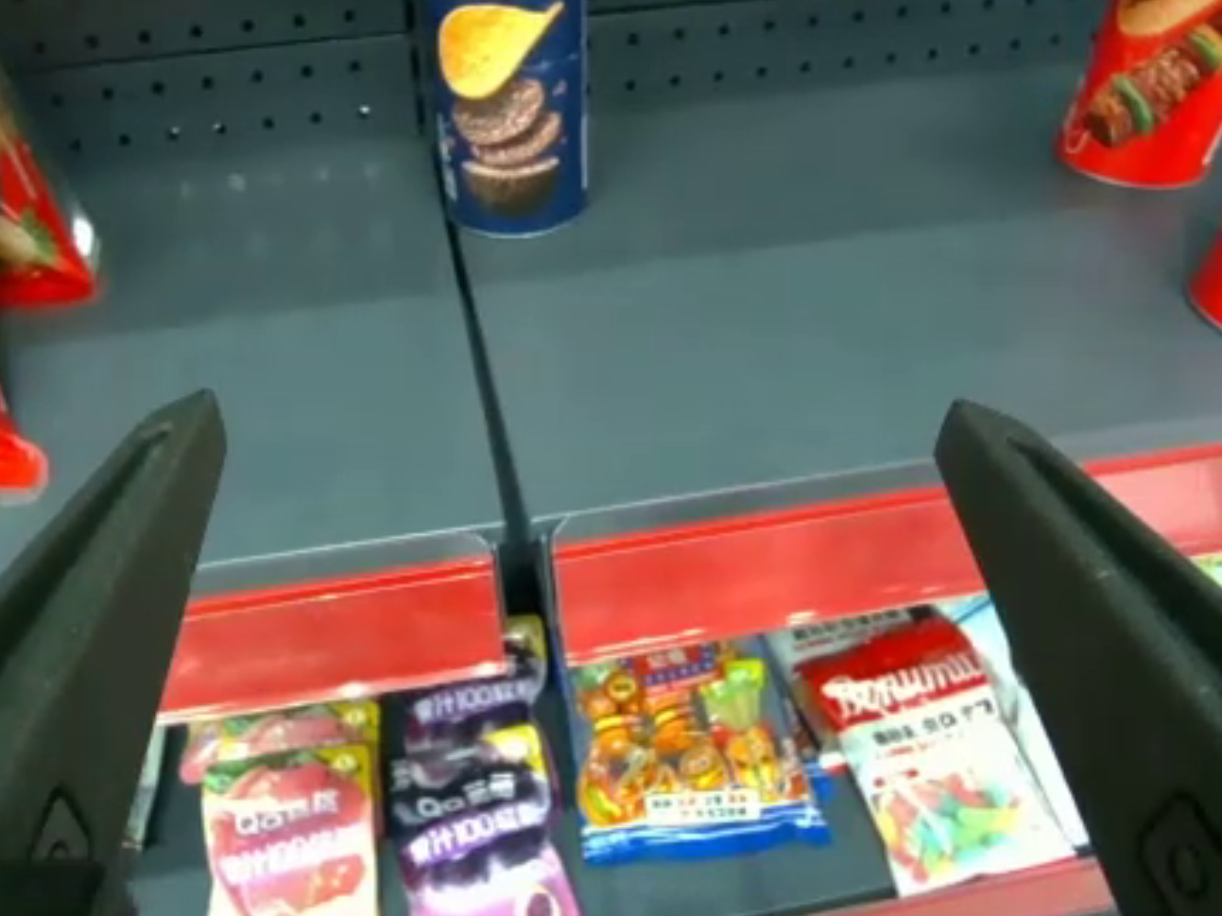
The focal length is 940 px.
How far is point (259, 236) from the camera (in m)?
0.436
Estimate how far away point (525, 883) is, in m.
0.606
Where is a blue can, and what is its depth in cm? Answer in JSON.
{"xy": [506, 86], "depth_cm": 37.4}
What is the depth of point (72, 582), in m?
0.093
